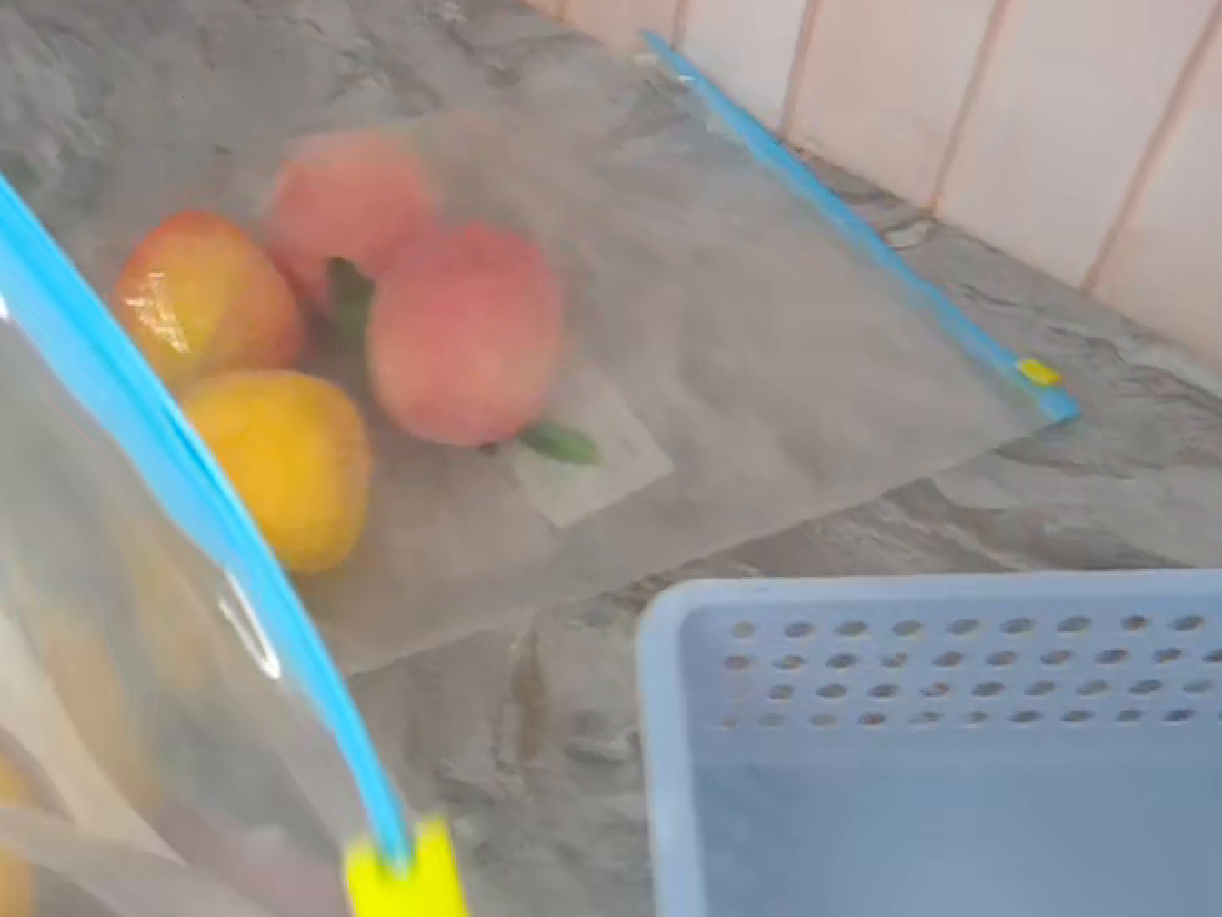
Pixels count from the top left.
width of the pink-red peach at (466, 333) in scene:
7 cm
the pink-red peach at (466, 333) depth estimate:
44 cm
